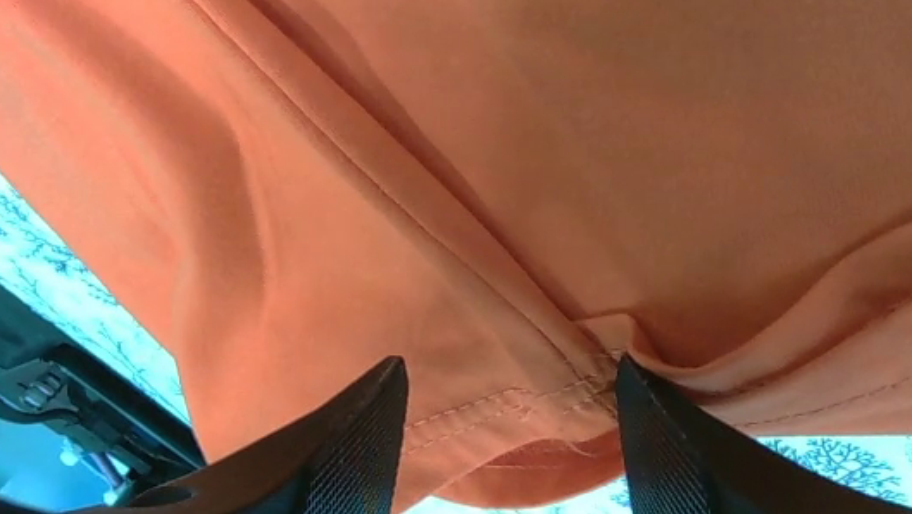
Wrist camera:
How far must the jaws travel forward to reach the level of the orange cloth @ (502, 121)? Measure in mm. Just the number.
7
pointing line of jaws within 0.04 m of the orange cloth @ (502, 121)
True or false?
False.
